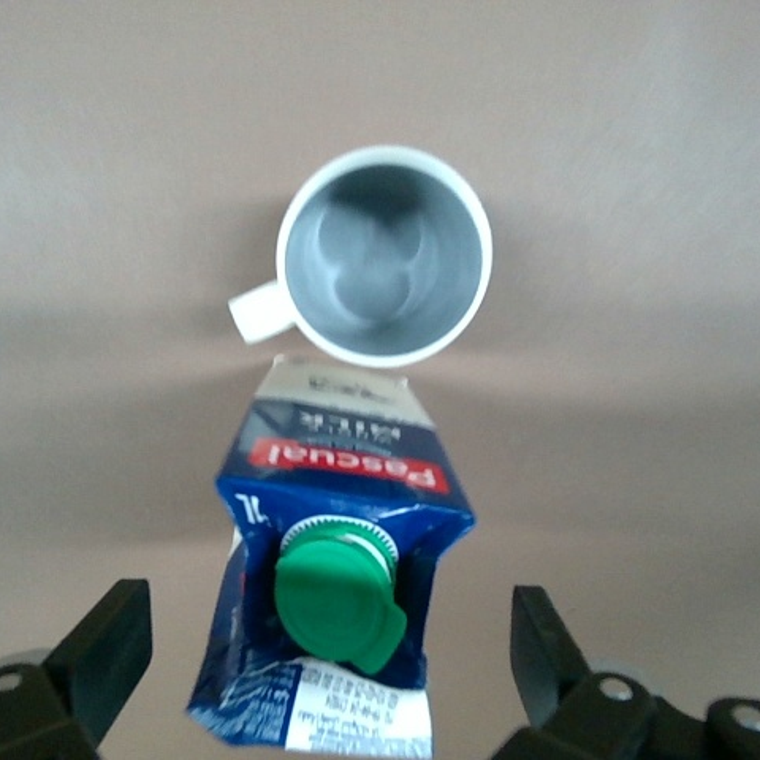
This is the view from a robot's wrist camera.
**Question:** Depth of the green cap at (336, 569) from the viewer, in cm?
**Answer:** around 15.4 cm

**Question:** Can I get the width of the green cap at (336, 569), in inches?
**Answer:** around 1.2 in

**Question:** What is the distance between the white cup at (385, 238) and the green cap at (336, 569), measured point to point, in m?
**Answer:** around 0.212 m

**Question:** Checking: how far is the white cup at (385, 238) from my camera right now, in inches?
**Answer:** around 12.8 in

